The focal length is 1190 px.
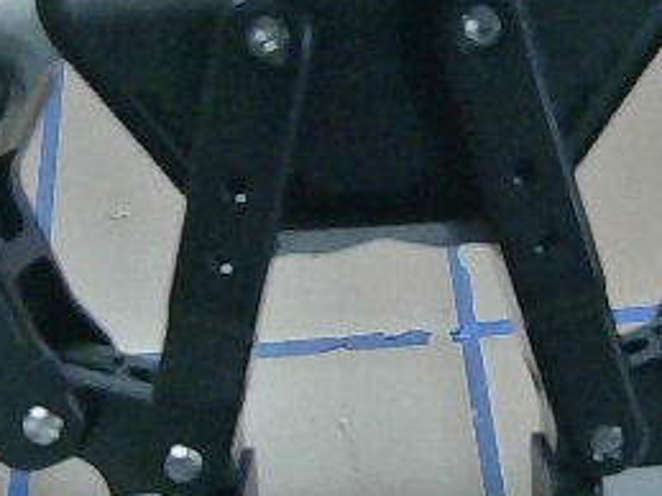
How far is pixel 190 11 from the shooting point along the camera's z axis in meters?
0.176

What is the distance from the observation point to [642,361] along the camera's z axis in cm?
18.9

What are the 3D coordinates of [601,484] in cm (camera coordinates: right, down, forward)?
(4.3, 3.8, 18.5)

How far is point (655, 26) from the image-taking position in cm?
17.5

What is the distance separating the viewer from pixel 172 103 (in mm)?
180

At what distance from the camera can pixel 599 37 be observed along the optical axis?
0.575 feet

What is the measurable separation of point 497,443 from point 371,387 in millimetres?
72

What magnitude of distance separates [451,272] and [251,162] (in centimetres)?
49.7

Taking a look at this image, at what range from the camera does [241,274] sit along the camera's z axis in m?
0.181

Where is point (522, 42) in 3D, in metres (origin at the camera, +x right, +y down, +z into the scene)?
(0.027, -0.029, 0.169)

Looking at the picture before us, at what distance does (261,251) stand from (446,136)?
33mm

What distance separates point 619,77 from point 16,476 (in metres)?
0.485

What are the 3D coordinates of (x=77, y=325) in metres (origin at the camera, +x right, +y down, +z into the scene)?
(-0.042, 0.013, 0.202)

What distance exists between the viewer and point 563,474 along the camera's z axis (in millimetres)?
183

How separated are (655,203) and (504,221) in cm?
53.3

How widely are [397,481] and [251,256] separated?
426mm

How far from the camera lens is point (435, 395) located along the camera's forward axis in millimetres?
616

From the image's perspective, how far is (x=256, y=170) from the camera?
17.5 centimetres
